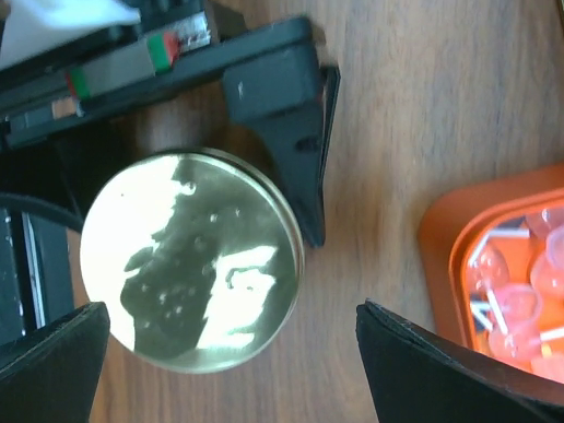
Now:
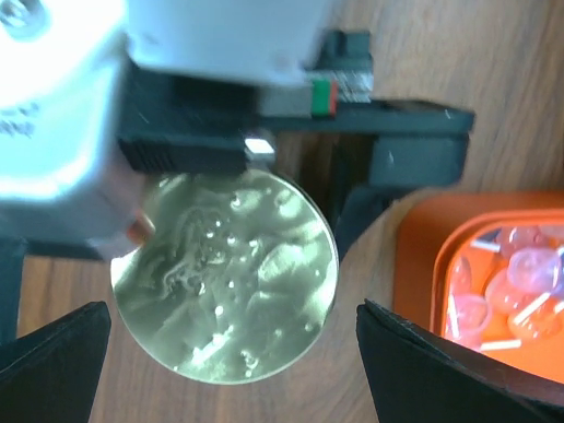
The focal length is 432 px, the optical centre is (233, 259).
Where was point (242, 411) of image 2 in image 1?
out of view
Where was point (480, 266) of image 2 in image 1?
[516, 254]
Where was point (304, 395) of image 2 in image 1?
[363, 414]
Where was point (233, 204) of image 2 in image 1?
moved
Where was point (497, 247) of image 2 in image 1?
[527, 231]
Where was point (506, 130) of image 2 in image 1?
[508, 109]
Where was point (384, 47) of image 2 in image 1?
[357, 62]
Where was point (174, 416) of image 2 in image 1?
out of view
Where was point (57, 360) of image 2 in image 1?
on the gripper
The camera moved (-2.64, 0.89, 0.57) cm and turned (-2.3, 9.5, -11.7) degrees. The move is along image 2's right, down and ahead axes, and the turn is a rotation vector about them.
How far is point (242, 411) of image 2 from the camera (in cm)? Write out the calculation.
Same point in image 1: out of view, so can't triangulate
Depth ≈ 25.4 cm
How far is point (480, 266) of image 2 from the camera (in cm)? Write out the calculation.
Same point in image 1: (516, 254)
Lens distortion: small
With the camera's turn undone = (516, 254) rotated by (2.3, -9.5, 11.7) degrees = (420, 284)
Disparity in x = 420 - 480 = -60 px
Pixels from centre = 420 - 233 = 187 px
Depth = (focal length × move right - pixels from centre × move ahead) / disparity = (432 × (-2.64) - 187 × 0.57) / (-60) = (-1140.48 - 106.59) / (-60) = -1247.07 / (-60) = 20.8 cm
